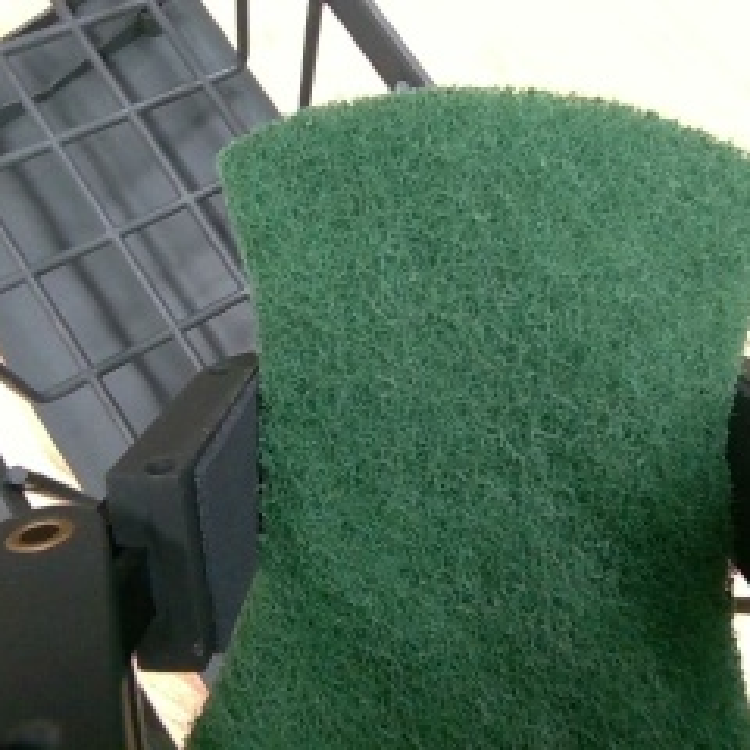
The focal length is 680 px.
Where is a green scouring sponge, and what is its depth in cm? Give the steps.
Pixel: (510, 242)
Opposite edges: (267, 413), (725, 436)
Size in the image = sqrt((725 - 267)^2 + (436 - 413)^2) = 459 px
Physical size ≈ 5.5 cm
Depth = focal length * physical size / size in the image = 680 * 5.5 / 459 = 8.1 cm
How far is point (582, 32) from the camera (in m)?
0.27
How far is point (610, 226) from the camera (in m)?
0.08
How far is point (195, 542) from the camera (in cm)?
6.7
